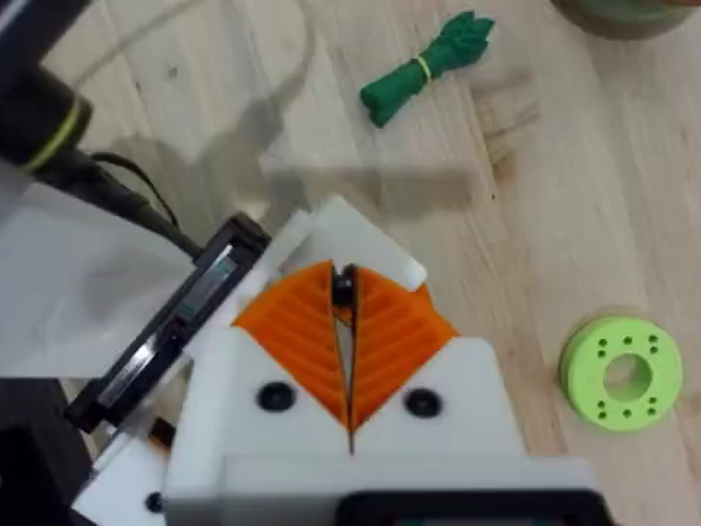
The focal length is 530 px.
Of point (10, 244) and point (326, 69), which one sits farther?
point (326, 69)

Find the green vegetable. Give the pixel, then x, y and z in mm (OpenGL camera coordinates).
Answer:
[430,66], at (54, 135, -366)

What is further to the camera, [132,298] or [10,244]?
[132,298]

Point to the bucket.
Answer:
(627, 13)

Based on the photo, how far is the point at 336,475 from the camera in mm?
109

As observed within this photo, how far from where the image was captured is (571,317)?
0.420 meters

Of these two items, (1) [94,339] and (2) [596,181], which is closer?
(1) [94,339]

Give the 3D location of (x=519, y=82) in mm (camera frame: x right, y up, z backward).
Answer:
(123, 132, -392)

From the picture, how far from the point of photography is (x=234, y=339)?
0.158 meters

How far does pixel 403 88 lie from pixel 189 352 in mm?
244

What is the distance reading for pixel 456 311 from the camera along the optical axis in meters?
0.414

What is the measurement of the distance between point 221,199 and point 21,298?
250 millimetres

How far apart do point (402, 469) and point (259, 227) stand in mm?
145

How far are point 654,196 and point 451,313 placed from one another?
17.8 cm

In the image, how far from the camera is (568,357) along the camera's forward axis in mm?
414

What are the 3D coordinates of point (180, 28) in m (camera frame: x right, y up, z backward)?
(-0.120, 0.165, -0.371)

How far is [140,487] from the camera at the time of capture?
0.226 metres

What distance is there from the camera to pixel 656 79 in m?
0.398

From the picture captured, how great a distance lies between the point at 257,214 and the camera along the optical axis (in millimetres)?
393
